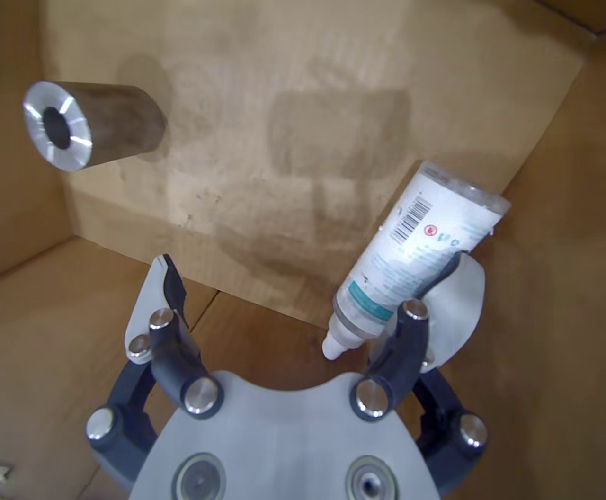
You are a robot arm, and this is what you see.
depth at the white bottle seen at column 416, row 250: 4.1in.
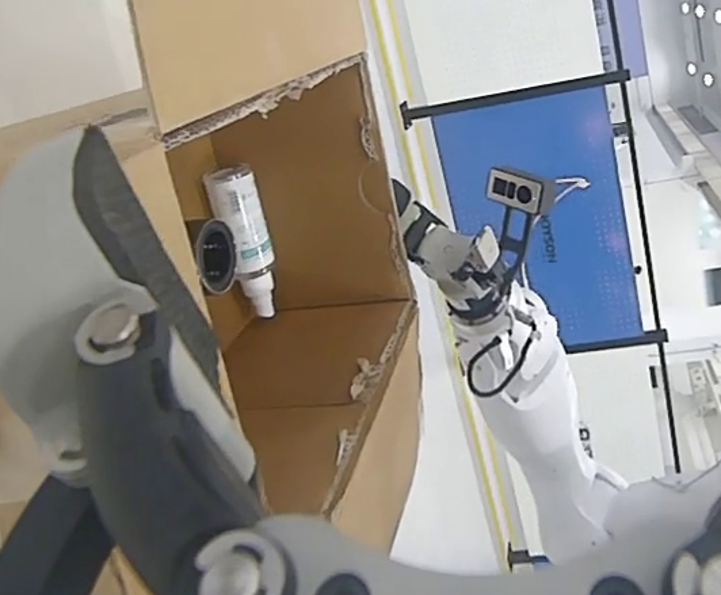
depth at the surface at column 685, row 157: 261.0in.
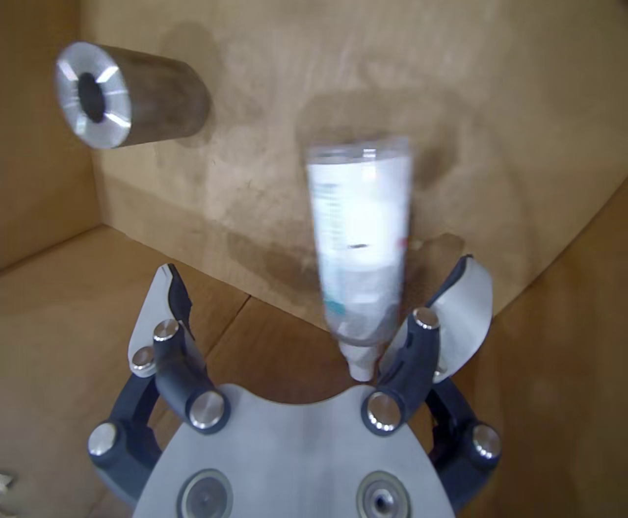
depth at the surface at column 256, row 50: 4.0in.
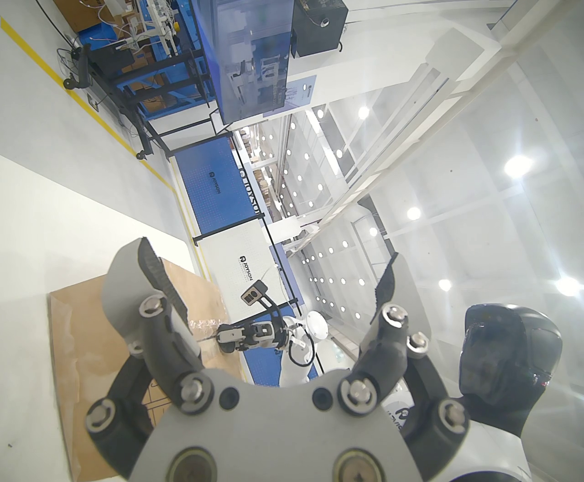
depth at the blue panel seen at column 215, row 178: 133.8in.
